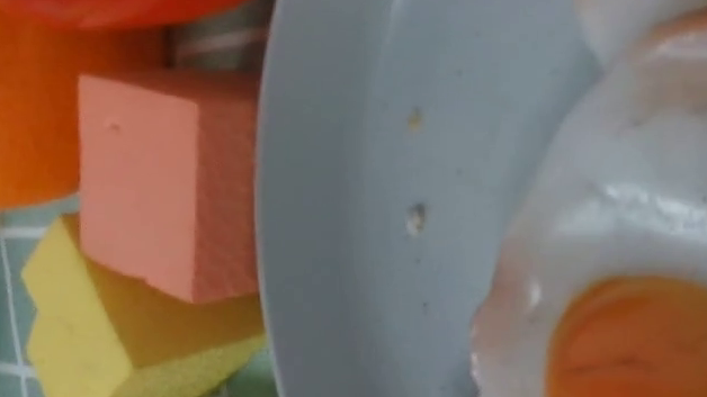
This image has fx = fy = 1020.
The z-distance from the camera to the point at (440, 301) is 18.9 cm.
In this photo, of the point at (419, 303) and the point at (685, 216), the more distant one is the point at (419, 303).
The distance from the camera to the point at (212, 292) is 19.6 cm.
